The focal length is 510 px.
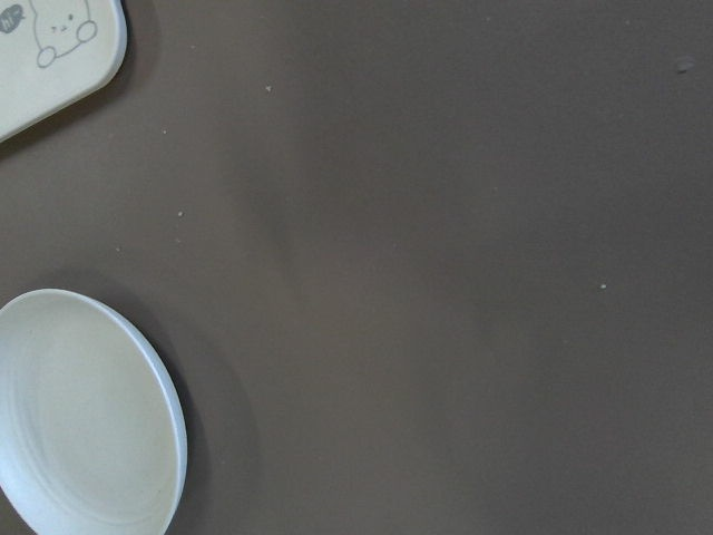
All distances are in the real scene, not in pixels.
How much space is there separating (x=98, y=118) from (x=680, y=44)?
33.7cm

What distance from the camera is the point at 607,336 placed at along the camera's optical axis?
24.3 centimetres

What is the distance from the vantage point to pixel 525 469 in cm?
26.6

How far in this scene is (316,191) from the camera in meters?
0.291

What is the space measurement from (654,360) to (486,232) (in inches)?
3.80

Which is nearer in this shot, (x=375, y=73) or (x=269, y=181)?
(x=375, y=73)

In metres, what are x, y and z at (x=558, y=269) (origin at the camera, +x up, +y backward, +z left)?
(-0.002, -0.248, -0.096)

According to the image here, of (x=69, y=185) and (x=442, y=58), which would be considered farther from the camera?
(x=69, y=185)

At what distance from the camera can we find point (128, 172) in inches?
13.48

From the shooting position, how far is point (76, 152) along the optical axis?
35.8cm

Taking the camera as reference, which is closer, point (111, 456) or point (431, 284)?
point (431, 284)

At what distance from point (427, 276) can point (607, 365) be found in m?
0.096

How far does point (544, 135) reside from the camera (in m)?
0.242

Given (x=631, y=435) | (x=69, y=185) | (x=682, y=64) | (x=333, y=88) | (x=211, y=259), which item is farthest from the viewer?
(x=69, y=185)

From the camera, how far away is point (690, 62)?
0.217 m

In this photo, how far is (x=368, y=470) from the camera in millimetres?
302

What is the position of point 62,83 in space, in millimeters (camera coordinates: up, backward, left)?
(124, -349, 200)

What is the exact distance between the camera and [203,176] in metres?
0.320

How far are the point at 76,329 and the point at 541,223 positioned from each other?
0.325 metres

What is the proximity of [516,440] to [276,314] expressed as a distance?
152 mm

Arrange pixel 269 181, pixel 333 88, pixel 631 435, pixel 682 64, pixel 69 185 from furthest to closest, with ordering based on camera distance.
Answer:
1. pixel 69 185
2. pixel 269 181
3. pixel 333 88
4. pixel 631 435
5. pixel 682 64

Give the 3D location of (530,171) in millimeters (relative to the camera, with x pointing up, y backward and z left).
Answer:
(45, -247, -83)

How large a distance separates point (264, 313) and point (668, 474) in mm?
227
